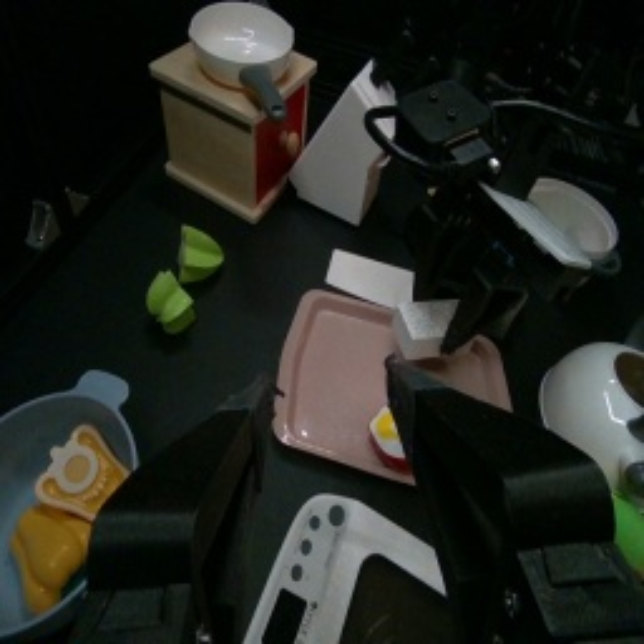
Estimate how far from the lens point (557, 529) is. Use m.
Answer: Roughly 0.072 m.
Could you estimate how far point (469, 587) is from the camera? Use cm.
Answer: Somewhere near 10.0 cm.
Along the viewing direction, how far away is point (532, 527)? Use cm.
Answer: 7.1 cm.
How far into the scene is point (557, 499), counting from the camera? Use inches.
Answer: Close to 2.8 in.
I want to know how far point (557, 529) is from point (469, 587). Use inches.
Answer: Approximately 1.4 in.
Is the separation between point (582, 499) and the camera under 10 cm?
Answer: yes
